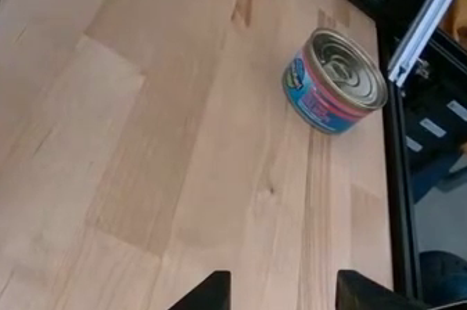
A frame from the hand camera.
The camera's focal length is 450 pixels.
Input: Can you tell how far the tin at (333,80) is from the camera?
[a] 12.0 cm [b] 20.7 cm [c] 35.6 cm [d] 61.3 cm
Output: c
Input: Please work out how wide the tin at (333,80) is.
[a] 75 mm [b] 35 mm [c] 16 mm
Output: a
